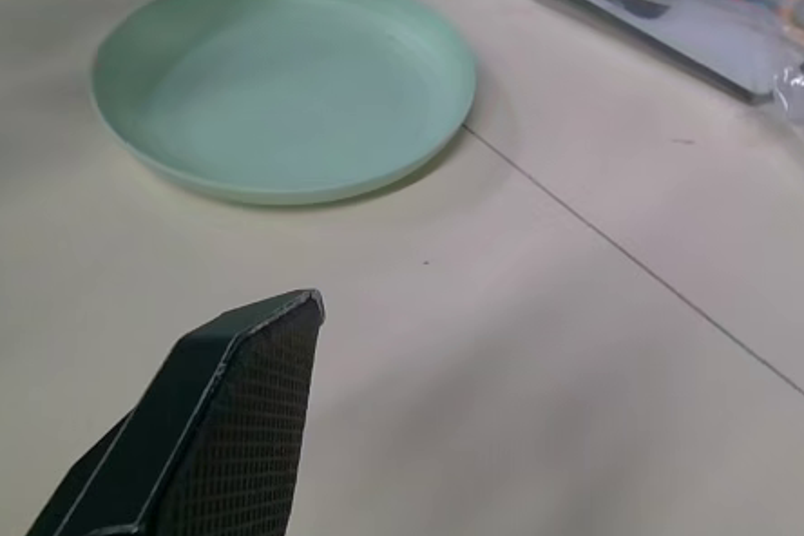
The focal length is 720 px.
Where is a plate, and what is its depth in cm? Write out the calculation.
Pixel: (287, 86)
Edges: (93, 86), (475, 86)
Size in the image = 475 − 93 = 382 px
Actual size ≈ 19.6 cm
Depth = focal length × actual size ÷ size in the image = 720 × 19.6 ÷ 382 = 36.9 cm
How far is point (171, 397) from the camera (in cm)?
6.8
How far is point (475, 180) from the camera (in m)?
0.359
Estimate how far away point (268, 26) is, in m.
0.414
